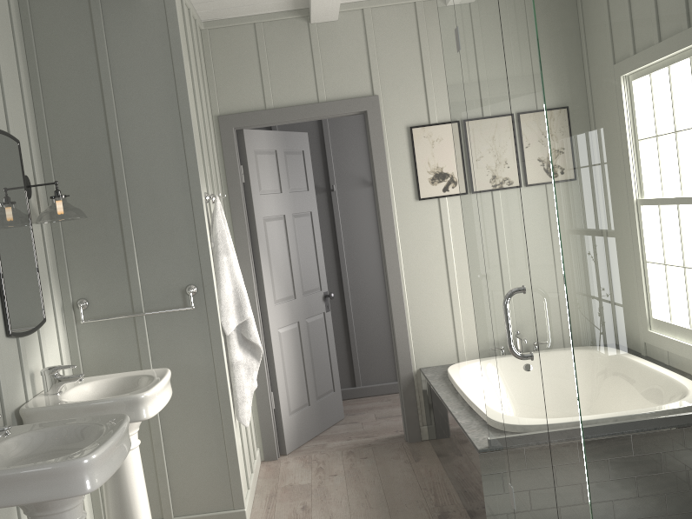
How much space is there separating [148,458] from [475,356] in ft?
7.04

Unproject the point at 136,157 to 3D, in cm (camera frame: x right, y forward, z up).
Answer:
(-103, 373, 50)

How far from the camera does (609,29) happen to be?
1948 mm

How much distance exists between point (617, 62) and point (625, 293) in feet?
1.91

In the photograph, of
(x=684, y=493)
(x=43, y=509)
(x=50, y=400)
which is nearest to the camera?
(x=684, y=493)

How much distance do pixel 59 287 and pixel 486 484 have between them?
2205mm

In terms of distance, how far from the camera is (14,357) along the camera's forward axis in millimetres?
3079

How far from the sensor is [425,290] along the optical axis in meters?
4.87

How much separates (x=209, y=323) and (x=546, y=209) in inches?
85.2

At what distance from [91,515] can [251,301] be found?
1587 millimetres

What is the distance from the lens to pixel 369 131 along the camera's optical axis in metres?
4.78

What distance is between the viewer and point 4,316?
301 centimetres

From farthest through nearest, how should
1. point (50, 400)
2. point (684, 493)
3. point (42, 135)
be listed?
point (42, 135)
point (50, 400)
point (684, 493)

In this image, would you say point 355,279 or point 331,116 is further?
point 355,279

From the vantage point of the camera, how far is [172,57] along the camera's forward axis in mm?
3707

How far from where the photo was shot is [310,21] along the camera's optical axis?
185 inches

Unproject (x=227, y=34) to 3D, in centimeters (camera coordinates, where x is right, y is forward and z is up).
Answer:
(-73, 472, 140)

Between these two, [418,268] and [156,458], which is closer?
[156,458]

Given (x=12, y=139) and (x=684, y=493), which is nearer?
(x=684, y=493)

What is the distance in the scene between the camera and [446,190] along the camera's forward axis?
483 cm

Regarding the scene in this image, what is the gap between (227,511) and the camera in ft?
12.6

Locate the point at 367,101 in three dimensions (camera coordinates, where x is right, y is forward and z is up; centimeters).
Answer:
(13, 476, 98)

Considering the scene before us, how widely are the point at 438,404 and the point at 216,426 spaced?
1228mm
